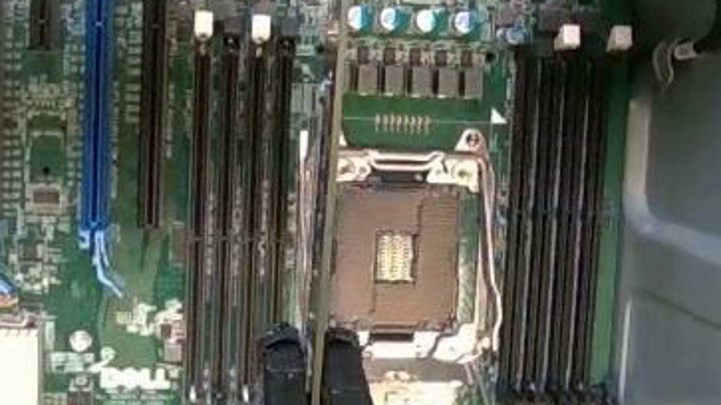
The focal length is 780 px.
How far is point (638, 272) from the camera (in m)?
0.30
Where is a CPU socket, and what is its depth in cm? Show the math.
Position in the image: (408, 249)
Opposite edges: (393, 333), (399, 188)
Apparent size = sqrt((399 - 393)**2 + (333 - 188)**2) = 145 px
Physical size ~ 5.7 cm
Distance from the camera = focal length * physical size / apparent size = 780 * 5.7 / 145 = 30.7 cm
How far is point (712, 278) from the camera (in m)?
0.26
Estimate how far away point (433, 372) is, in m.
0.30
